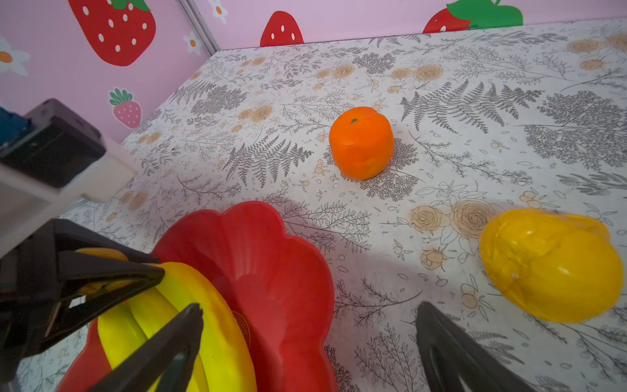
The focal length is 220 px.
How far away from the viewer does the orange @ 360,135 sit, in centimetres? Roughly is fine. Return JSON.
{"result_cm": 23}

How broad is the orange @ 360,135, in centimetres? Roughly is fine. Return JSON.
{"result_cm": 7}

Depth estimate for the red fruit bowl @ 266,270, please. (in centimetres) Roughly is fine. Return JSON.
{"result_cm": 23}

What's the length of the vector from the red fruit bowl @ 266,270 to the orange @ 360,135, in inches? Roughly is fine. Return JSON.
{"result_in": 6}

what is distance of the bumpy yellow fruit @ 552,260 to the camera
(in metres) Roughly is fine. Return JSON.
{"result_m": 0.13}

